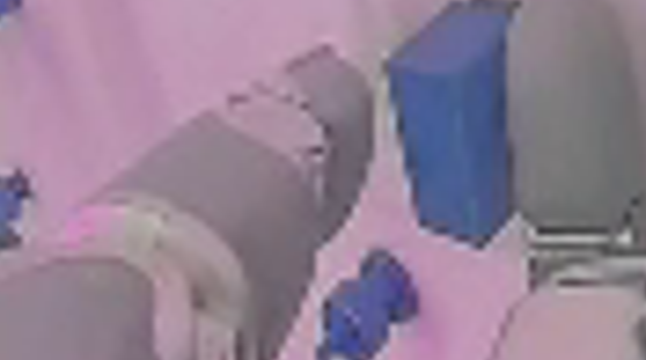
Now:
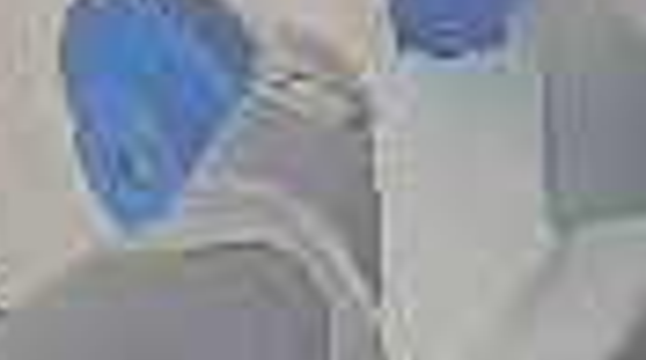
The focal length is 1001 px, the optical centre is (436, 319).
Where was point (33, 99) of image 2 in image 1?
out of view
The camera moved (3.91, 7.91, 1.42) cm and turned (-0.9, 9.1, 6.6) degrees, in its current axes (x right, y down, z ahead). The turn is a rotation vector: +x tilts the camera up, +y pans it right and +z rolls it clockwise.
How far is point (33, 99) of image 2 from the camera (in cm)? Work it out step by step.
In image 1: out of view, so can't triangulate
Depth by eye ≈ 24.8 cm
